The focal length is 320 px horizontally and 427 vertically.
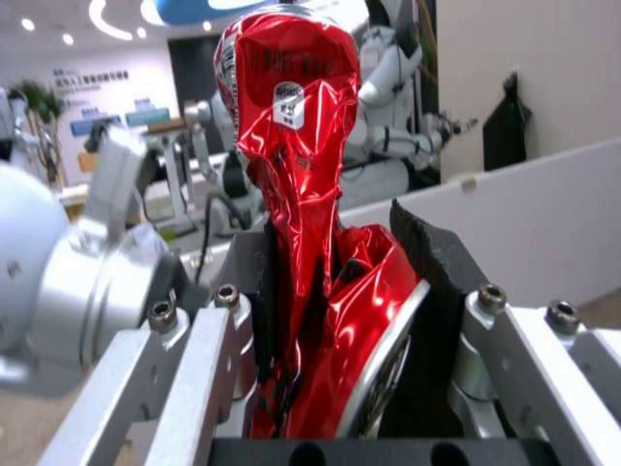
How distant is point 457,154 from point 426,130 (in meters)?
0.89

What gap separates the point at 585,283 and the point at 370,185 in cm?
75.4

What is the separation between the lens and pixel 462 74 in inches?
74.56

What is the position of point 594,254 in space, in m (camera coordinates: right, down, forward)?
(0.907, 0.058, 1.012)

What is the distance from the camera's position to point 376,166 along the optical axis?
1306 mm

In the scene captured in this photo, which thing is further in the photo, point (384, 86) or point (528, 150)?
point (528, 150)

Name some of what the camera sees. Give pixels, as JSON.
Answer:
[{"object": "crushed red can", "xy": [297, 130]}]

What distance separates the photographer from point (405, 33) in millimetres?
1151

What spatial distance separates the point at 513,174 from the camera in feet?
2.79

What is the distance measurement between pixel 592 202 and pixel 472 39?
1.09 metres

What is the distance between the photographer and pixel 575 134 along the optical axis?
4.440 ft

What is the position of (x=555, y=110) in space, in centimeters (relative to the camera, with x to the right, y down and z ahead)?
(109.4, -40.4, 141.3)

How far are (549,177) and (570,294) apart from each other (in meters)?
0.33

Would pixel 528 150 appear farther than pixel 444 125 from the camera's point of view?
Yes

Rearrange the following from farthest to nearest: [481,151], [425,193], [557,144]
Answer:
[481,151]
[557,144]
[425,193]

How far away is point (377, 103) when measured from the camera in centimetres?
115.9

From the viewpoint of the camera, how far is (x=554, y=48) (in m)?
1.37

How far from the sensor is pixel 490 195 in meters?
0.84
